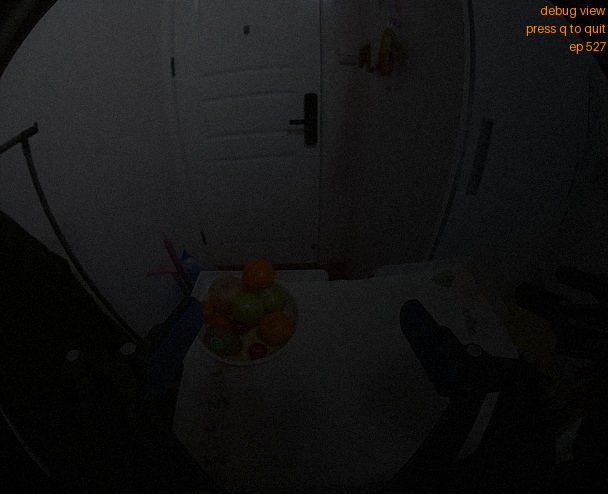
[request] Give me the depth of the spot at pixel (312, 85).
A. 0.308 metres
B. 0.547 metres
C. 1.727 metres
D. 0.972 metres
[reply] D
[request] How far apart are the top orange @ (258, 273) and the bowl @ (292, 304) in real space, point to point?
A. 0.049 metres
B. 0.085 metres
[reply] B
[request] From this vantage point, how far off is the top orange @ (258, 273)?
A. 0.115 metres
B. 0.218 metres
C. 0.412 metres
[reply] C
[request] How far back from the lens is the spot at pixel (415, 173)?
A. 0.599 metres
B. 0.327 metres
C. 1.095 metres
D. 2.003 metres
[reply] A
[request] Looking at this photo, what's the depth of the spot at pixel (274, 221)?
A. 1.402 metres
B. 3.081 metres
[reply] A
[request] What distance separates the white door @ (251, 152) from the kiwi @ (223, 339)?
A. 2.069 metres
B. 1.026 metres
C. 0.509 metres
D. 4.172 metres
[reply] B
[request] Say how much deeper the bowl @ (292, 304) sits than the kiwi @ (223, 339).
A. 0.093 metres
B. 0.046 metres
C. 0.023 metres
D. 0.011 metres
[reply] A
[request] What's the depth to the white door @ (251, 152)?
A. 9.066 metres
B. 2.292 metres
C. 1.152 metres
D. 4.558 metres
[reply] C
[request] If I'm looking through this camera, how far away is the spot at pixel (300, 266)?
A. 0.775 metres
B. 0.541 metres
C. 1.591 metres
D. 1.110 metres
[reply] C
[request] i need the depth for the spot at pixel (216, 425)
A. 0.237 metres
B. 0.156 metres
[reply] A
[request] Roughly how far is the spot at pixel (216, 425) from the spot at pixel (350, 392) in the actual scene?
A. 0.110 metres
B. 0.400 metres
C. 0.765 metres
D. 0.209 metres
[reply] D
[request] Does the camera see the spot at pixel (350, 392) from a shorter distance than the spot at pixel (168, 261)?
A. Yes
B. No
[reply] A
